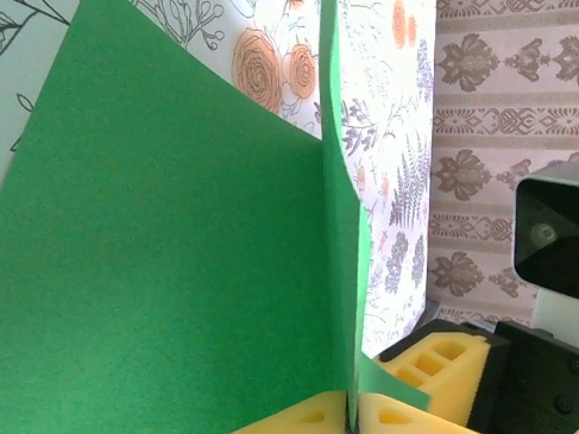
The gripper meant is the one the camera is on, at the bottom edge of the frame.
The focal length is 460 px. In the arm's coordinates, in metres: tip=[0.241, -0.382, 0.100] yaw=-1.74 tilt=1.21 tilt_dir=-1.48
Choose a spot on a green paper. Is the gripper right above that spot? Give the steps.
Green paper: at (144, 309)
Spot straight below the gripper: (71, 356)
Gap right in the image ≈ 0.023 m
Gap up in the image ≈ 0.006 m
Image right, in the arm's axes = (cos(yaw), sin(yaw)) = (cos(-1.74), sin(-1.74)) = (-0.168, -0.986)
Image up, in the arm's axes = (-sin(yaw), cos(yaw)) = (0.986, -0.168)
Move = gap right × image right + gap up × image up = 0.023 × (-0.168, -0.986) + 0.006 × (0.986, -0.168) = (0.002, -0.024) m
Target = tip + move = (0.241, -0.382) + (0.002, -0.024) = (0.243, -0.406) m
Length of the move = √(0.002² + (-0.024)²) = 0.024 m
Lined up (within 0.02 m)? 0.024 ≥ 0.02, so no
